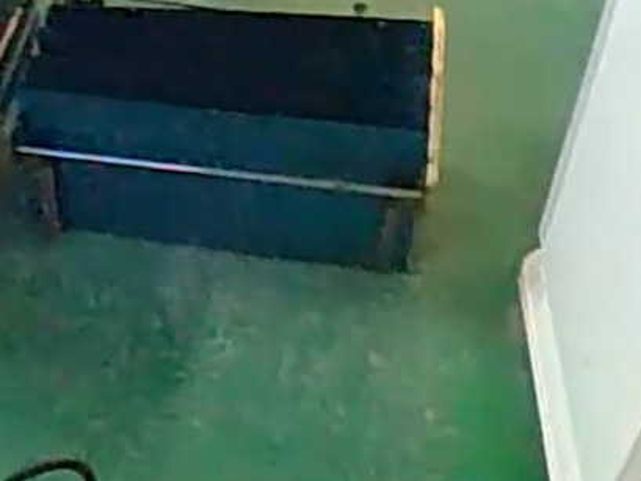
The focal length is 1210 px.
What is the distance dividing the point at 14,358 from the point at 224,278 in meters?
0.352

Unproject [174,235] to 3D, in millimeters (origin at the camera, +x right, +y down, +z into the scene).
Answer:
(-250, -8, 2081)

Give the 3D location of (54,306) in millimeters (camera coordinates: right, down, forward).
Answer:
(-424, 105, 1937)

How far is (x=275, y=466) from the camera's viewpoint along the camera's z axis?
5.883ft

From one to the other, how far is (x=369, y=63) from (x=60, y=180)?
1.909 ft

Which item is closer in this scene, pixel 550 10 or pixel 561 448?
pixel 561 448

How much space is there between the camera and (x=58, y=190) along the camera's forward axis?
6.812ft

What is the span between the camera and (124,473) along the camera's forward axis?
1770 mm

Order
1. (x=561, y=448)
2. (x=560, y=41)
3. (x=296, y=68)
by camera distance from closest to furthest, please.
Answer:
(x=561, y=448) → (x=296, y=68) → (x=560, y=41)

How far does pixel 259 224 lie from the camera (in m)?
2.098

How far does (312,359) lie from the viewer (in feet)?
6.182

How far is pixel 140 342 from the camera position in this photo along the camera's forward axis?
1.909 metres

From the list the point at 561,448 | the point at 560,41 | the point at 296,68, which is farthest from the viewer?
the point at 560,41

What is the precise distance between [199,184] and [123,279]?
23.2 centimetres

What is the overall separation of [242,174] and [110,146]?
209 mm

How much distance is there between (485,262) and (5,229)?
796mm

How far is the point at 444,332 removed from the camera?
1.913 meters

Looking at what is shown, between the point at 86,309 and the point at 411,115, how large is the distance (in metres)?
0.602

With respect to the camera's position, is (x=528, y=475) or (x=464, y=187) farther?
(x=464, y=187)

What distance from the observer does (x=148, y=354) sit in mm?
1900

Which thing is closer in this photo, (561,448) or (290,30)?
(561,448)

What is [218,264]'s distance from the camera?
1997mm

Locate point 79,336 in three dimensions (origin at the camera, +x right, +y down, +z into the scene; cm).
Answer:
(-38.0, 15.0, 191.6)
